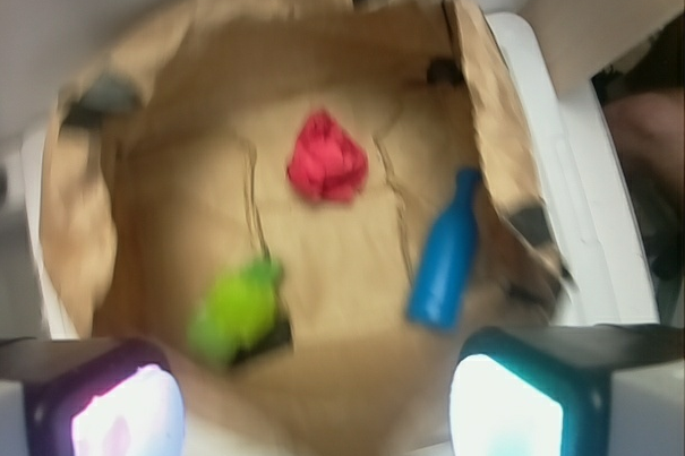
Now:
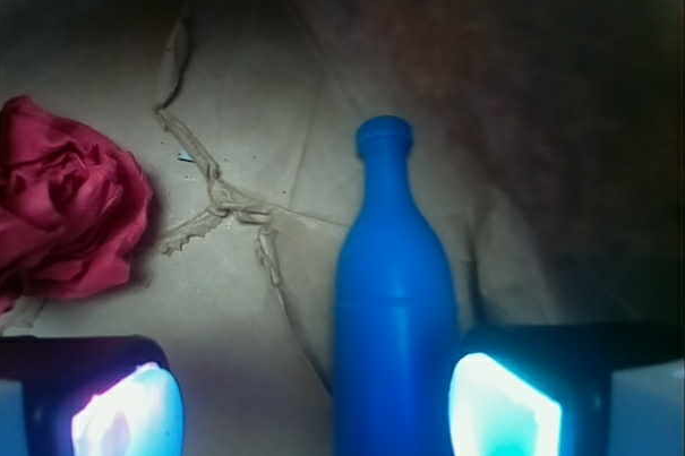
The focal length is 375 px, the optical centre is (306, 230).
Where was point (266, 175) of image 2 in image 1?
[411, 177]
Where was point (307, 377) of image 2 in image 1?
[401, 265]
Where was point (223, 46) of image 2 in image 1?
[410, 117]
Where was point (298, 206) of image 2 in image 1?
[421, 193]
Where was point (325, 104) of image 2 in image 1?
[447, 154]
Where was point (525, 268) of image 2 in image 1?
[510, 247]
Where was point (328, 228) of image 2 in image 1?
[431, 207]
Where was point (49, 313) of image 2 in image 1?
[310, 204]
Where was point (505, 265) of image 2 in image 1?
[503, 244]
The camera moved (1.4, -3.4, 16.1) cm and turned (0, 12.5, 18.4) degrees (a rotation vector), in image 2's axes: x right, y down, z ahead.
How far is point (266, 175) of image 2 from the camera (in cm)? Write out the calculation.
Same point in image 1: (411, 177)
Lens distortion: small
With the camera's turn undone = (411, 177) rotated by (0, -12.5, -18.4) degrees = (307, 162)
Disparity in x = 307 − 266 = 41 px
Pixels from centre = 307 − 306 = 1 px
Depth = (focal length × move right − pixels from centre × move ahead) / disparity = (375 × 1.4 − 1 × 16.1) / 41 = (525 − 16.1) / 41 = 508.9 / 41 = 12.4 cm
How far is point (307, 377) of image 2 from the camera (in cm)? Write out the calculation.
Same point in image 1: (401, 265)
Lens distortion: small
With the camera's turn undone = (401, 265) rotated by (0, -12.5, -18.4) degrees = (324, 246)
Disparity in y = 246 − 377 = -131 px
Pixels from centre = 246 − 230 = 16 px
Depth = (focal length × move down − pixels from centre × move ahead) / disparity = (375 × (-3.4) − 16 × 16.1) / (-131) = (-1275 − 257.6) / (-131) = -1532.6 / (-131) = 11.7 cm
